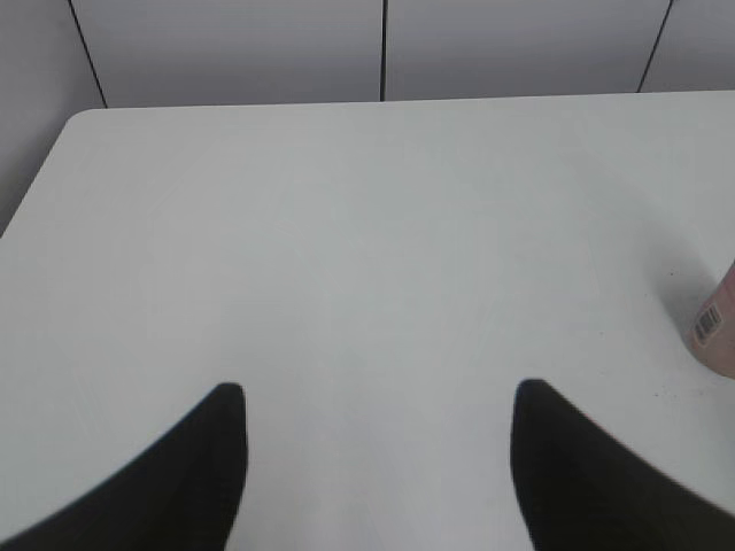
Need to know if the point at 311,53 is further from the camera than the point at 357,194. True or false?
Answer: True.
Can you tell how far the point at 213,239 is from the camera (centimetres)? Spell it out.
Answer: Forty-six centimetres.
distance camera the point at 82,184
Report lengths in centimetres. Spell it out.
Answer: Fifty centimetres.
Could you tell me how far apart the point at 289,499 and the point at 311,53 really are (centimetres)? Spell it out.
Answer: Forty-eight centimetres.
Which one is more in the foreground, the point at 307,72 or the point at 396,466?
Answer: The point at 396,466.
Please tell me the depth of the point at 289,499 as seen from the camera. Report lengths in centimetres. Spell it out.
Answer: Thirty-one centimetres.
